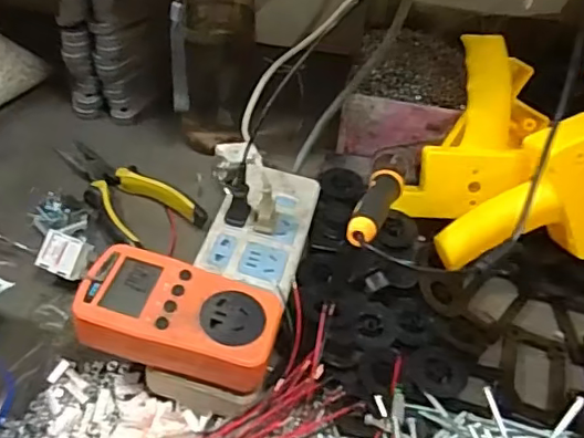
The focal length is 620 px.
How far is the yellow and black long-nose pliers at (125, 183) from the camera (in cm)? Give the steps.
Edges: (56, 150), (207, 224)
Actual size across the view ~ 15.6 cm
Size in pixels = sqrt((207 - 56)**2 + (224 - 150)**2) = 168 px
Depth = focal length * actual size / size in pixels = 620 * 15.6 / 168 = 57.6 cm
